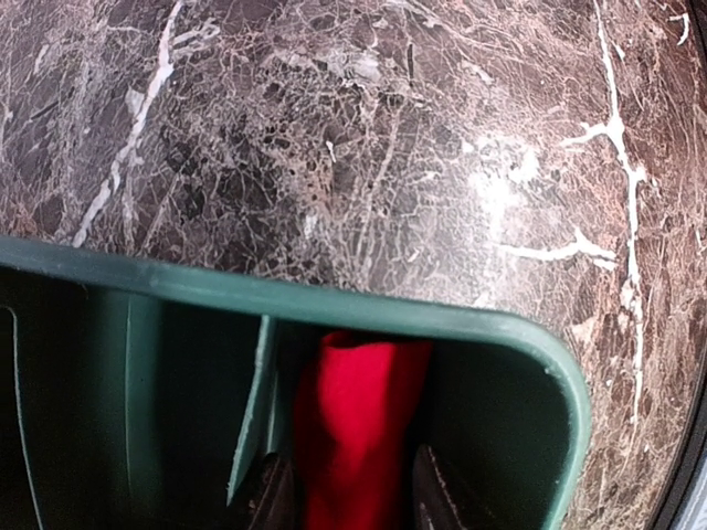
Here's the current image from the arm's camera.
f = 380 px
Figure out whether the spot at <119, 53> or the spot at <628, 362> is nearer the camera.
The spot at <119, 53>.

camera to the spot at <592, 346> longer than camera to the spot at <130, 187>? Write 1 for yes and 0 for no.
1

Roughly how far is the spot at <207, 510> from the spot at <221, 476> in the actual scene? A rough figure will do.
About 0.02 m.

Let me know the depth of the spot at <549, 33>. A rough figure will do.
About 0.15 m.

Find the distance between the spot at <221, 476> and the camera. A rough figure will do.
About 0.13 m.

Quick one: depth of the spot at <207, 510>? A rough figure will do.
About 0.13 m.

